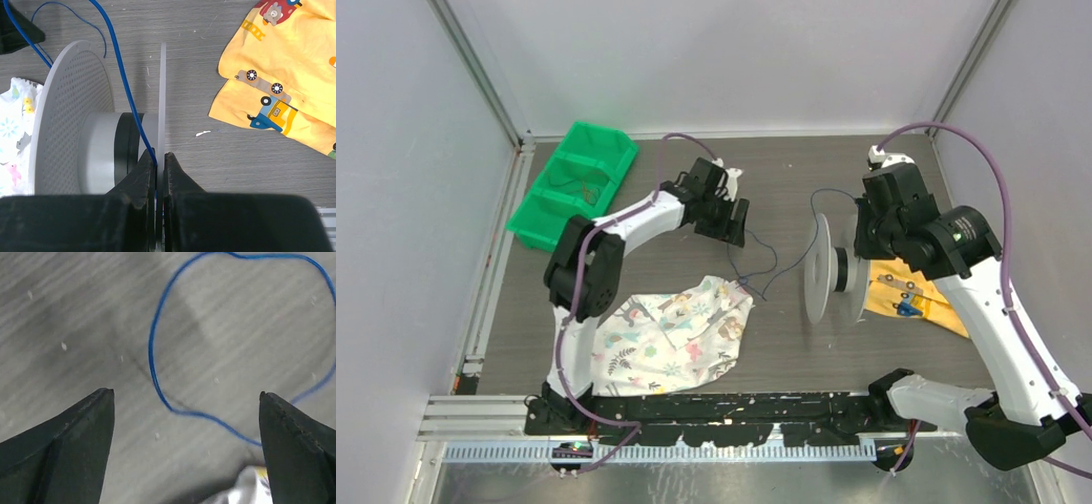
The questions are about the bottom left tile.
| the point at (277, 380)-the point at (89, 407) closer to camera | The point at (89, 407). |
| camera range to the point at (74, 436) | 10 centimetres. |
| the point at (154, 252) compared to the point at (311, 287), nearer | The point at (154, 252). |
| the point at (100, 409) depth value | 13 centimetres. |
